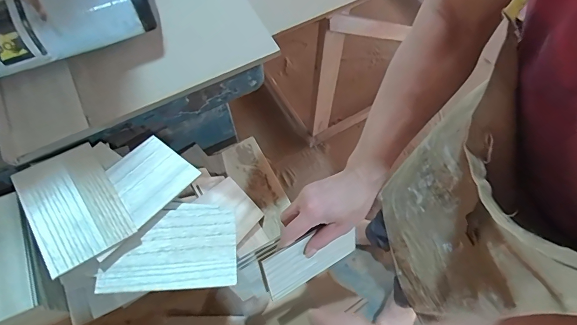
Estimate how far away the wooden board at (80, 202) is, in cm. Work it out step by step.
Edges: (59, 155), (100, 253)
True span ≈ 13.1 cm
Apparent span = sqrt((100 - 59)^2 + (253 - 155)^2) = 106 px
Focal length ≈ 360 px
Depth = focal length * true span / apparent span = 360 * 13.1 / 106 = 44.5 cm
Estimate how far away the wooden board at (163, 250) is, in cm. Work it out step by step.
Edges: (96, 276), (237, 269)
True span ≈ 17.1 cm
Apparent span = sqrt((237 - 96)^2 + (276 - 269)^2) = 141 px
Depth = focal length * true span / apparent span = 360 * 17.1 / 141 = 43.7 cm
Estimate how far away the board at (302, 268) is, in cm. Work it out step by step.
Edges: (266, 283), (354, 228)
True span ≈ 15.5 cm
Apparent span = sqrt((354 - 266)^2 + (283 - 228)^2) = 104 px
Depth = focal length * true span / apparent span = 360 * 15.5 / 104 = 53.7 cm
